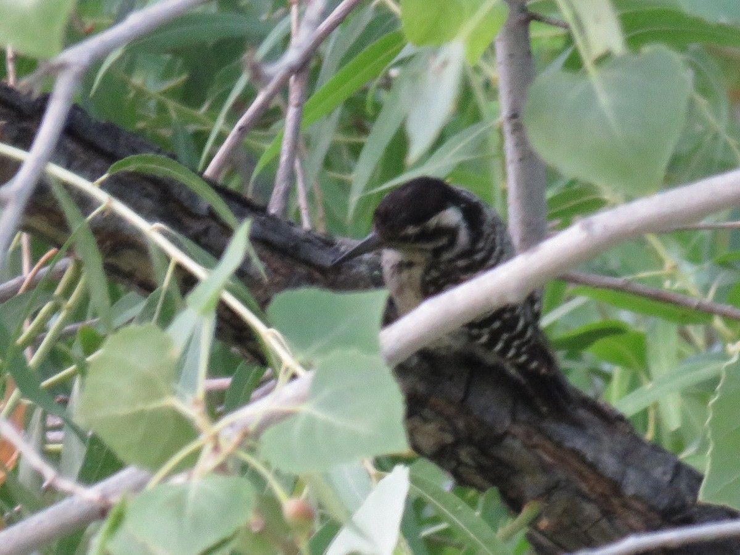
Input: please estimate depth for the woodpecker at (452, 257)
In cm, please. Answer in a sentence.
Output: From the lens, the woodpecker at (452, 257) is about 52.0 centimetres away.
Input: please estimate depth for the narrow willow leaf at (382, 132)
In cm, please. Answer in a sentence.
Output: From the lens, the narrow willow leaf at (382, 132) is about 47.8 centimetres away.
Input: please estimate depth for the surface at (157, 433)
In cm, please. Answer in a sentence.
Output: From the lens, the surface at (157, 433) is about 29.2 centimetres away.
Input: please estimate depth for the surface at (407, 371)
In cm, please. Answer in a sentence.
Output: From the lens, the surface at (407, 371) is about 44.3 centimetres away.
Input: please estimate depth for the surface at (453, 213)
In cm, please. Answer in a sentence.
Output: From the lens, the surface at (453, 213) is about 51.0 centimetres away.
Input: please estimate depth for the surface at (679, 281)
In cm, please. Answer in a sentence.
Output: From the lens, the surface at (679, 281) is about 55.6 centimetres away.
